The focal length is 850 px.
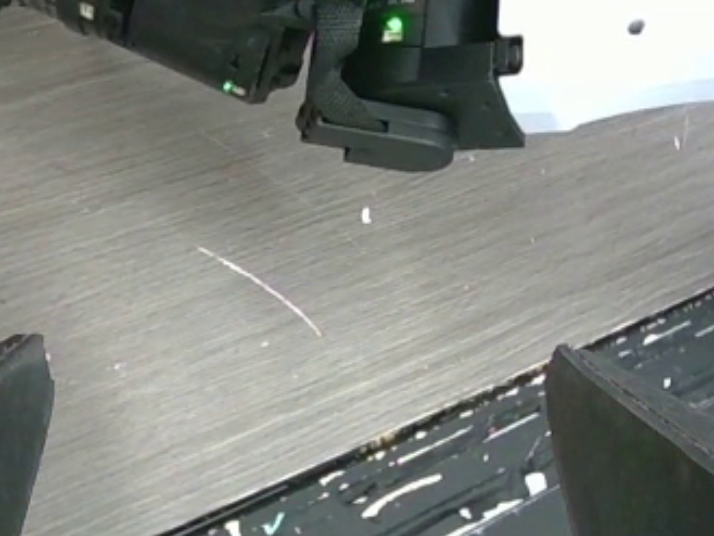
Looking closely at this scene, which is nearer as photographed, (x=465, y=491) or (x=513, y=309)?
(x=465, y=491)

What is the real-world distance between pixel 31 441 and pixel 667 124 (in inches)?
20.53

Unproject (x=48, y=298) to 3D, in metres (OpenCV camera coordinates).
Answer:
(-0.148, 0.015, 0.401)

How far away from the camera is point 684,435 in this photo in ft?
0.338

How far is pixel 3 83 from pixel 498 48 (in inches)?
10.16

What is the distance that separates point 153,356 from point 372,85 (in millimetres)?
199

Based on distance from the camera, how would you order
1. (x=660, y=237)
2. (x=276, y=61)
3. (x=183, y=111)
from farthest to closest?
1. (x=660, y=237)
2. (x=183, y=111)
3. (x=276, y=61)

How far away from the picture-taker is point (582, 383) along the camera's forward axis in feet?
0.438

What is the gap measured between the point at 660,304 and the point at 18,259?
0.384 meters

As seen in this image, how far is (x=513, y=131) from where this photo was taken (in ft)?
0.989

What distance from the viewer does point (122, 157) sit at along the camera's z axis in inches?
16.74

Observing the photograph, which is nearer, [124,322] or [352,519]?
[124,322]

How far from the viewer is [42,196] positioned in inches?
16.02

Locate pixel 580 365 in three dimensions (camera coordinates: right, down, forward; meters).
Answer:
(0.035, 0.015, 0.136)

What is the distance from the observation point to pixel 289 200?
0.458 metres

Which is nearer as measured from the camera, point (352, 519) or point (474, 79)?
point (474, 79)

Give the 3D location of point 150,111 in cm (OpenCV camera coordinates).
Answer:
(-10.7, -8.1, 43.5)

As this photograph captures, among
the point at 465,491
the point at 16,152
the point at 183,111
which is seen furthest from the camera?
the point at 465,491

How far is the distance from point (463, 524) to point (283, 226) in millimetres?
189

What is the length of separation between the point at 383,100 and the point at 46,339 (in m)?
0.211

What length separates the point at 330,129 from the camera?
291 mm

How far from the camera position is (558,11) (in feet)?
0.881

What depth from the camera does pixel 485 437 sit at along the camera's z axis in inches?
19.02
